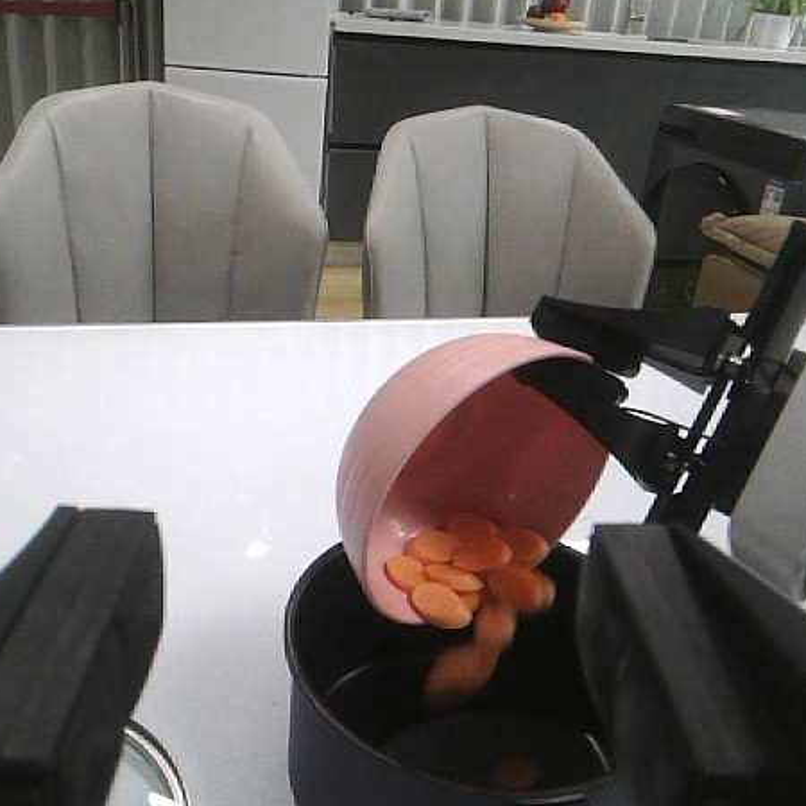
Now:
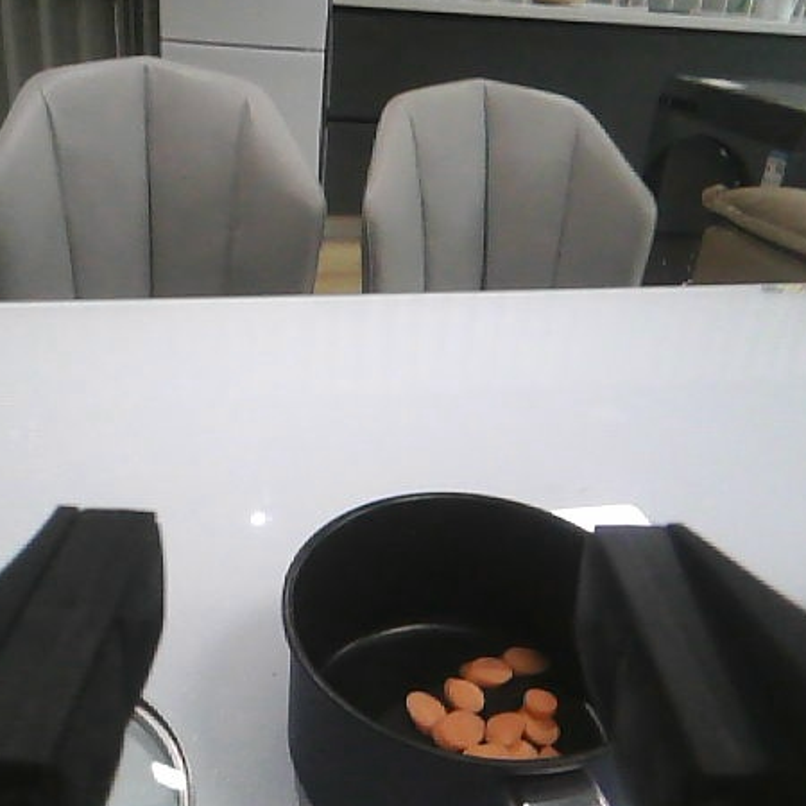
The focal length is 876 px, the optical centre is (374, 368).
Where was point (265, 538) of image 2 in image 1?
[266, 567]
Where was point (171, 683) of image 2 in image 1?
[170, 710]
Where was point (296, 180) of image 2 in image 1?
[298, 205]
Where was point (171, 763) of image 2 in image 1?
[169, 794]
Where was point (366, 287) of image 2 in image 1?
[367, 313]
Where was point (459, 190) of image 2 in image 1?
[460, 216]
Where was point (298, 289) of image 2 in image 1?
[299, 314]
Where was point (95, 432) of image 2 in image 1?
[97, 456]
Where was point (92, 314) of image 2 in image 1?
[94, 338]
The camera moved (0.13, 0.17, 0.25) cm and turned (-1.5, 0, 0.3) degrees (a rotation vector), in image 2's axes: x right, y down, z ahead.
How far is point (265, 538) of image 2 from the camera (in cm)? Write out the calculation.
Match in image 1: (266, 567)
Lens distortion: small
Corrected for the turn = (266, 567) rotated by (1.5, 0, -0.3) degrees = (268, 544)
Shift in y = 544 − 538 = 6 px, too small to triangulate
Depth ≈ 55.7 cm
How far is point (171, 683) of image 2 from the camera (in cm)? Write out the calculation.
Match in image 1: (170, 710)
Lens distortion: small
Corrected for the turn = (170, 710) rotated by (1.5, 0, -0.3) degrees = (174, 685)
Shift in x = 174 − 171 = 3 px, too small to triangulate
Depth ≈ 44.5 cm
